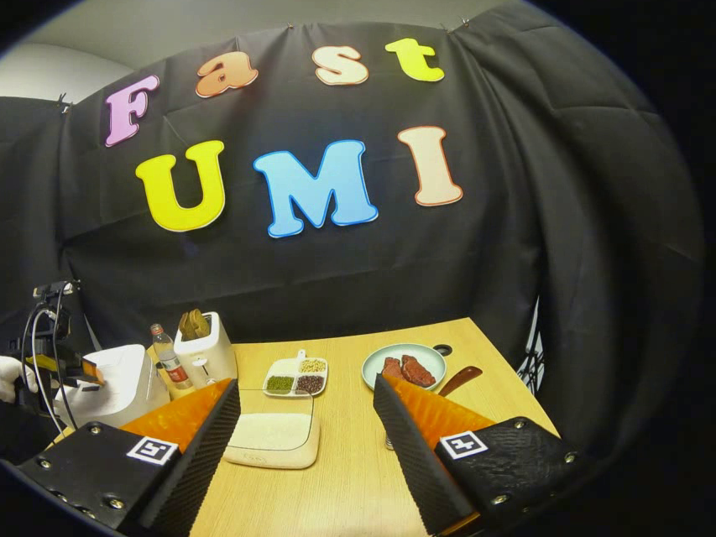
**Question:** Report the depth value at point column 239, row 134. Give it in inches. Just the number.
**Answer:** 27.4

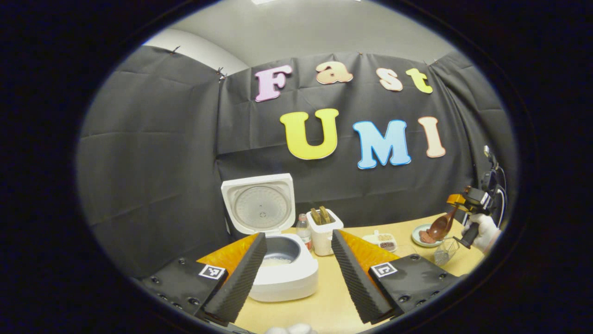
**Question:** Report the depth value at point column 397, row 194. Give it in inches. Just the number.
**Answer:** 30.4

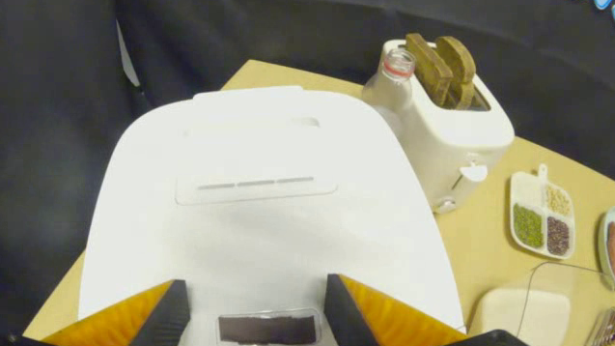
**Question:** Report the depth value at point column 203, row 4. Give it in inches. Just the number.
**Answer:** 18.5

